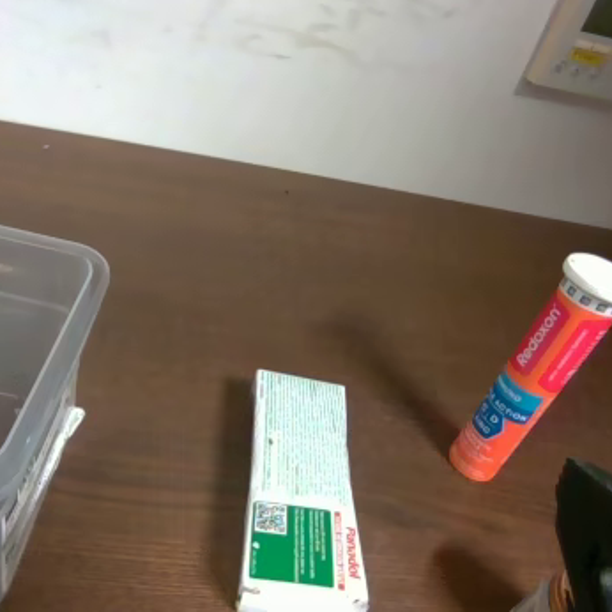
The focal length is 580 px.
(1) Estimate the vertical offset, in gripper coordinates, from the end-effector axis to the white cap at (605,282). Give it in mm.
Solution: Down: 28 mm.
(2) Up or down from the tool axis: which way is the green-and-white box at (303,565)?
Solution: Down.
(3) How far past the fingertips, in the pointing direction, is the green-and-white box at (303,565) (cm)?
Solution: Roughly 9.1 cm.
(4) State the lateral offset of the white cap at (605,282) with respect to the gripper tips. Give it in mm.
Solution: Right: 161 mm.
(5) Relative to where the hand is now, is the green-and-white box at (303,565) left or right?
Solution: Right.
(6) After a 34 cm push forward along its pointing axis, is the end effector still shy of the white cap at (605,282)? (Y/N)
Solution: N.
